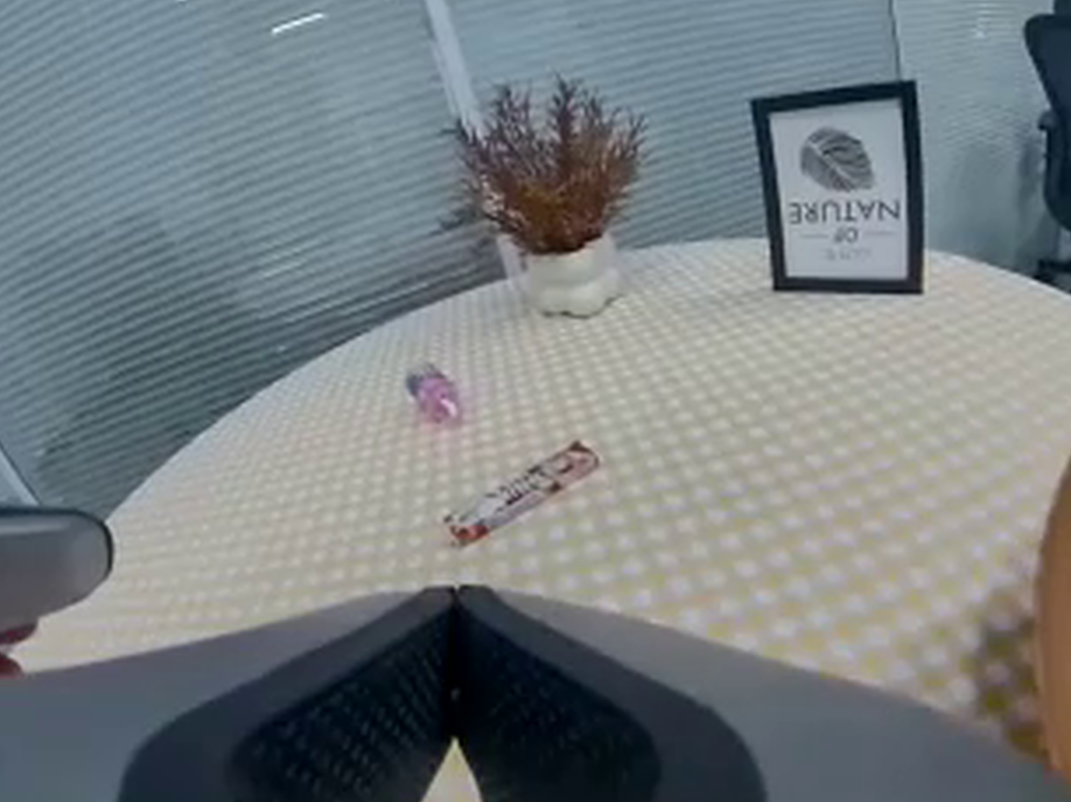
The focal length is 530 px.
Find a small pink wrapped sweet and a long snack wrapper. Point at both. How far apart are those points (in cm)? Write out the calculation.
Small pink wrapped sweet: at (435, 386), depth ≈ 49.0 cm
Long snack wrapper: at (523, 485), depth ≈ 36.4 cm
Difference across the image ≈ 9.2 cm
Depth difference = 49.0 - 36.4 = 12.6 cm
Straight-line distance = √(difference across the image² + depth difference²) = √(9.2² + 12.6²) = 15.6 cm
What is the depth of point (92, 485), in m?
0.91
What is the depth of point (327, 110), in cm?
80.3
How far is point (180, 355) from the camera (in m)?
0.88
